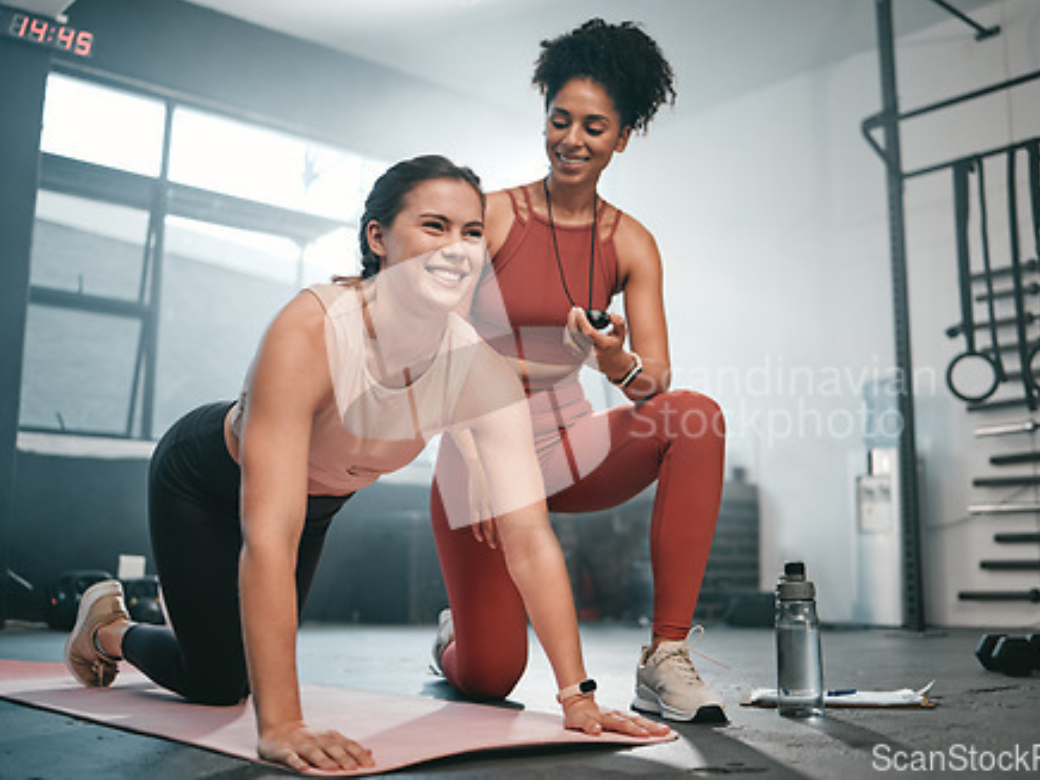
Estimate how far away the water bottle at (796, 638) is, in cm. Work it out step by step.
Endpoints: (798, 560), (801, 717)
Actual size ≈ 28.1 cm
Apparent size = √((801 - 798)² + (717 - 560)²) = 157 px
Focal length ≈ 980 px
Depth = focal length × actual size / apparent size = 980 × 28.1 / 157 = 175.4 cm
